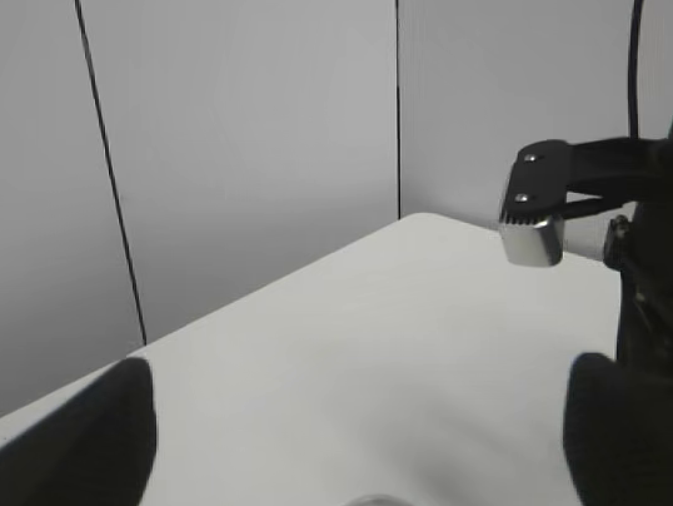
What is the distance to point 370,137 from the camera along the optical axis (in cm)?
83.4

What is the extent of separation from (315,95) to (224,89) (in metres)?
0.129

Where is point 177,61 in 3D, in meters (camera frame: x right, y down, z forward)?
(-0.166, -0.198, 0.634)

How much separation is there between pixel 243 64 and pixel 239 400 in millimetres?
371

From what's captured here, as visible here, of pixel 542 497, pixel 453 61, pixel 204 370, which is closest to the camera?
pixel 542 497

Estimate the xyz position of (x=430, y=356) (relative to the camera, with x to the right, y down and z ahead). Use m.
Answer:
(0.080, 0.087, 0.528)

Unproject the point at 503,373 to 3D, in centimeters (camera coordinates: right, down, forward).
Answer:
(13.4, 9.6, 49.8)

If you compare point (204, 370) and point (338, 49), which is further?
point (338, 49)

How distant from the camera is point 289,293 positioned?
26.03 inches

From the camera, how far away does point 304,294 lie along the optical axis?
2.165 feet

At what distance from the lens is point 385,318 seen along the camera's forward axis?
1.925ft

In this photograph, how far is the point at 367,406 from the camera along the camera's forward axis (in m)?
0.479

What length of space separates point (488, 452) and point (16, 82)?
1.616 feet

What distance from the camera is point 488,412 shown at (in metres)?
0.460

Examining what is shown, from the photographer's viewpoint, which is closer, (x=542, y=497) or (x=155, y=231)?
(x=542, y=497)

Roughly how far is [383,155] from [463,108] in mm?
146

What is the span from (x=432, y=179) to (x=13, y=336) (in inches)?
20.73

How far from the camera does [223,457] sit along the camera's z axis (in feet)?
1.460

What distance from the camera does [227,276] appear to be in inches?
31.12

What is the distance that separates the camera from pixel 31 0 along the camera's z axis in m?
0.536

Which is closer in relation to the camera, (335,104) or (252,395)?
(252,395)

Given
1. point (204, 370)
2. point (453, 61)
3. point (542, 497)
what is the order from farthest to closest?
1. point (453, 61)
2. point (204, 370)
3. point (542, 497)

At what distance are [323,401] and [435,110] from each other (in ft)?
1.463
